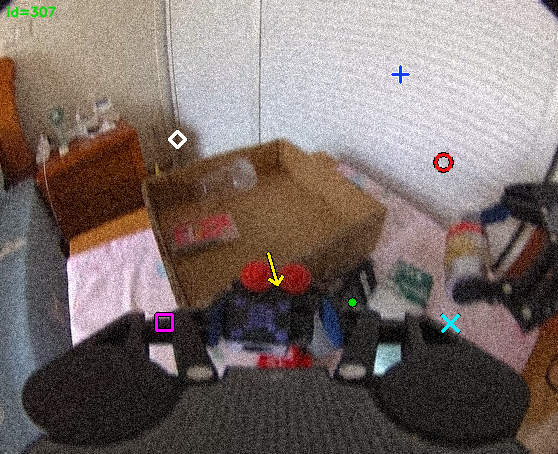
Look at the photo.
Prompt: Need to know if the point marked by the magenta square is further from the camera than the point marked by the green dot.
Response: No

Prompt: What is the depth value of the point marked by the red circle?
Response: About 17.6 inches

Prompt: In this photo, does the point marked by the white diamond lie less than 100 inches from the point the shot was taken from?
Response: Yes

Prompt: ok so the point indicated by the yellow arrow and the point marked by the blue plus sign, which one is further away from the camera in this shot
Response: The point marked by the blue plus sign

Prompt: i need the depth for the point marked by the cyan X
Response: About 10.0 inches

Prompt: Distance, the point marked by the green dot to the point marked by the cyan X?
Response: About 5.5 inches

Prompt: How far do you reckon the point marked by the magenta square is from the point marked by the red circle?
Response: About 22.1 inches

